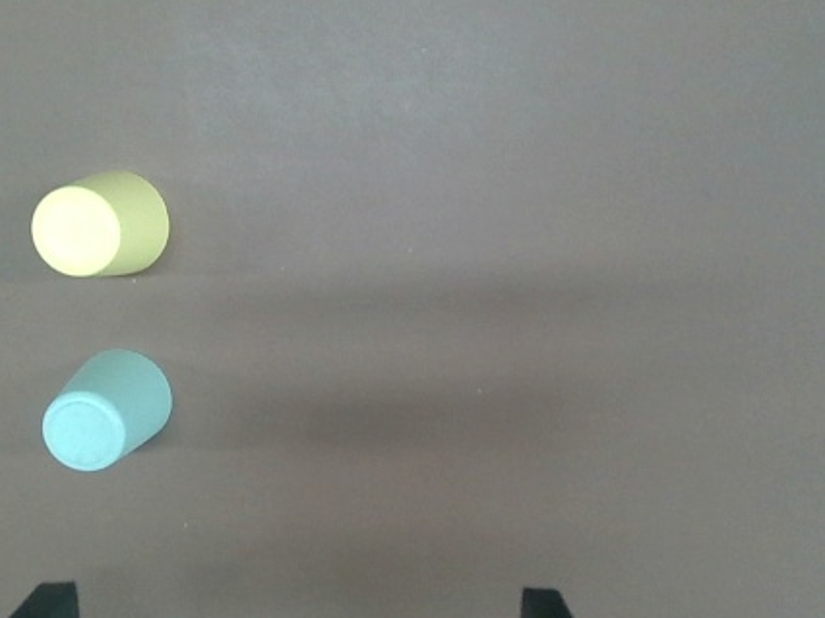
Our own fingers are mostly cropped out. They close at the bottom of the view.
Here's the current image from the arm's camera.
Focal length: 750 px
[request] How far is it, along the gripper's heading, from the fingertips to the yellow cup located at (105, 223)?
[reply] 12.5 inches.
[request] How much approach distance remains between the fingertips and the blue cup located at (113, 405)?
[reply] 13.1 inches.
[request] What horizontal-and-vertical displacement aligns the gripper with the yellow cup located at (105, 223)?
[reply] Left by 5.7 inches, then up by 3.6 inches.
